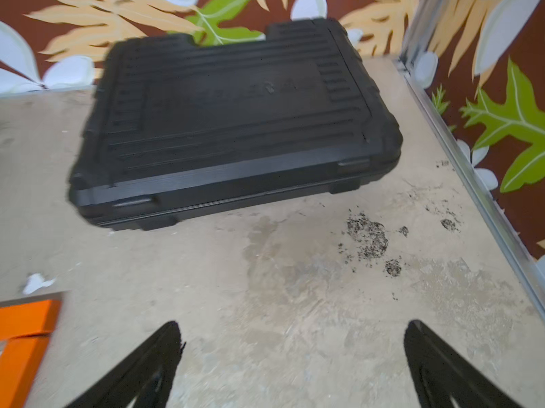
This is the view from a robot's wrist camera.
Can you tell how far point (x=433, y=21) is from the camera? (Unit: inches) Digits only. 16.1
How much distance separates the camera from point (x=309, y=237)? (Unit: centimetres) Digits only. 28.3
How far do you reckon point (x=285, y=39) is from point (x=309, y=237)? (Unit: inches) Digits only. 10.9
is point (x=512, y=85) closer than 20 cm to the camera no
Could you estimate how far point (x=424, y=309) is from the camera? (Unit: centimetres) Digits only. 23.7
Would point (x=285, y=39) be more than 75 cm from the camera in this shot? no
